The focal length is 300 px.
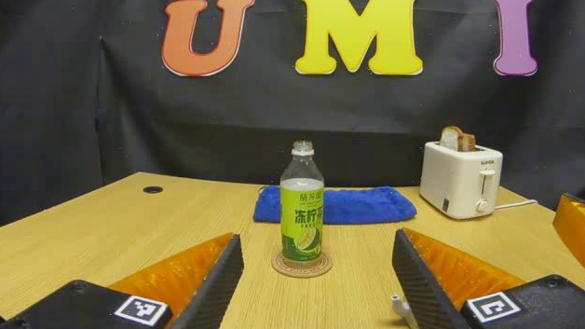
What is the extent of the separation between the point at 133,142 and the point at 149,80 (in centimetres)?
21.5

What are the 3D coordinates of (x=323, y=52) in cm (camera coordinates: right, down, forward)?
(7.4, -30.5, 66.8)

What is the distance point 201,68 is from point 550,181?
1.07 m

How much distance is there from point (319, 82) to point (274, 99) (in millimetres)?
119

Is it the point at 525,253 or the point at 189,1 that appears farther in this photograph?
the point at 189,1

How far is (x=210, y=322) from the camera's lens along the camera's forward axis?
0.319 feet

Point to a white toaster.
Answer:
(460, 179)

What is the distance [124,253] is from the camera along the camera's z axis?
1.206 feet

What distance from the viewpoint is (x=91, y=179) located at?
76.2cm

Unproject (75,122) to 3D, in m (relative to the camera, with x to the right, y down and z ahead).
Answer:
(-0.640, -0.104, 0.702)

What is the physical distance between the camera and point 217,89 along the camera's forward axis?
28.91 inches

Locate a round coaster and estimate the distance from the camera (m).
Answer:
(302, 266), 0.370 m

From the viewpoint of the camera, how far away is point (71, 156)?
70.2cm

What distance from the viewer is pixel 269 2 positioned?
68.2cm

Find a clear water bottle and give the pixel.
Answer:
(302, 204)

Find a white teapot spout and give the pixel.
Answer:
(403,311)

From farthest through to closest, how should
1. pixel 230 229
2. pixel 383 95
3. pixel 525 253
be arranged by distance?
1. pixel 383 95
2. pixel 230 229
3. pixel 525 253

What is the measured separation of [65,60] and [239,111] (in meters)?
0.57

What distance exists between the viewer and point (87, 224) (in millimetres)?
433

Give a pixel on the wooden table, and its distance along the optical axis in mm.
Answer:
[91, 239], 386 mm

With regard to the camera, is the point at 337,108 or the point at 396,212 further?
the point at 337,108

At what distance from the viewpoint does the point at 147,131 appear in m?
0.80
